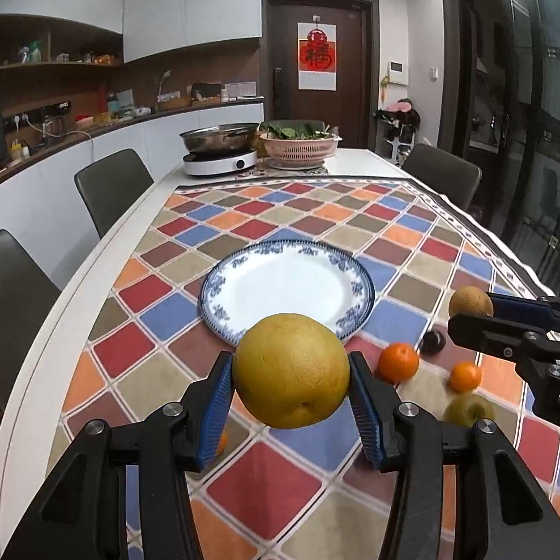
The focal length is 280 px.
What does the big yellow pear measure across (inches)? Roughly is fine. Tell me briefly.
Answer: Approximately 2 in.
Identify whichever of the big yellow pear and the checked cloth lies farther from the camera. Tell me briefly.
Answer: My answer is the checked cloth.
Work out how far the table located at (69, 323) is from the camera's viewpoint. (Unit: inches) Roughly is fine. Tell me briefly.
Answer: 12 in.
